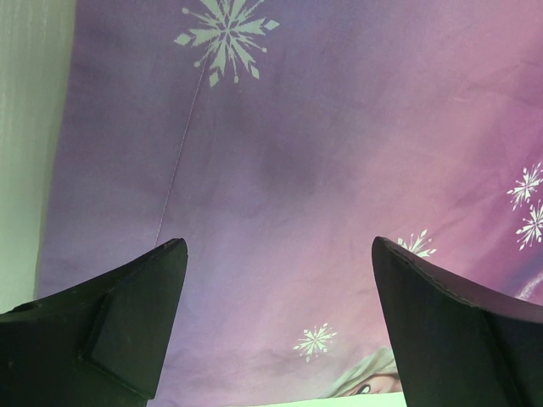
For this image, determine the depth of the point at (118,380).
A: 0.15 m
B: 0.47 m
C: 0.09 m
D: 0.27 m
C
Which is closer to where the photo was taken from, the point at (316,55) or the point at (424,278)?
A: the point at (316,55)
B: the point at (424,278)
B
I need to know which of the point at (257,131) and the point at (274,376) is farther from the camera.
A: the point at (274,376)
B: the point at (257,131)
A
how far between the point at (424,278) and the point at (319,107)
A: 0.33 m
B: 0.10 m
C: 0.18 m
D: 0.59 m
B
What's the camera depth reading for the point at (319,107)?
A: 0.16 m
B: 0.09 m
A
I'm wondering how far the point at (116,194) is from the point at (118,380).
A: 0.06 m
B: 0.13 m
C: 0.09 m
D: 0.04 m
C
Along the viewing direction, how far away is the point at (116,194)?
A: 0.16 m
B: 0.69 m
C: 0.33 m
D: 0.07 m
A
